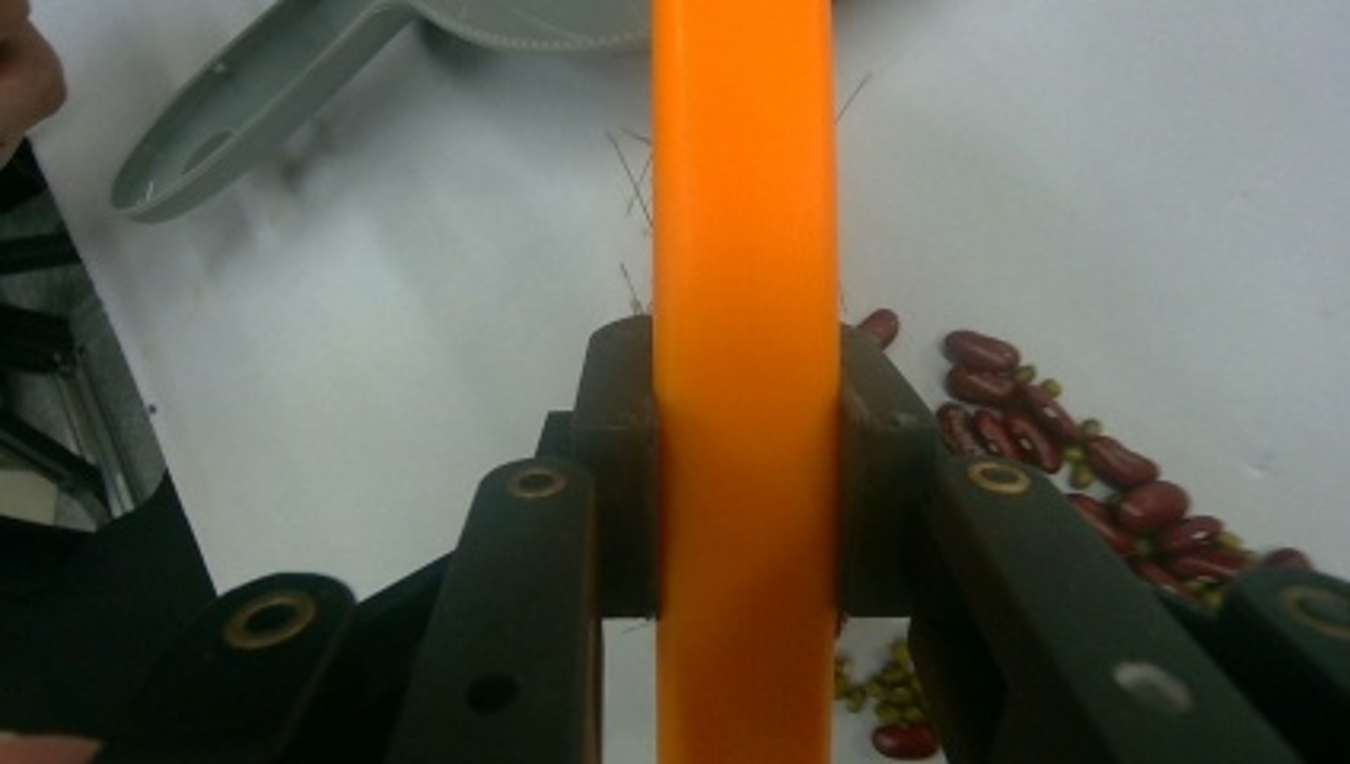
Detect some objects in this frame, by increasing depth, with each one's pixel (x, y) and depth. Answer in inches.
red kidney bean: [1291, 558]; 5.3 in
red kidney bean: [1221, 565]; 5.5 in
red kidney bean: [1192, 533]; 5.5 in
red kidney bean: [1154, 504]; 5.7 in
red kidney bean: [1093, 510]; 5.8 in
red kidney bean: [1106, 456]; 5.8 in
red kidney bean: [1036, 447]; 6.0 in
red kidney bean: [1042, 405]; 6.0 in
red kidney bean: [991, 431]; 6.1 in
red kidney bean: [994, 389]; 6.2 in
red kidney bean: [979, 351]; 6.2 in
red kidney bean: [959, 437]; 6.2 in
red kidney bean: [880, 326]; 6.5 in

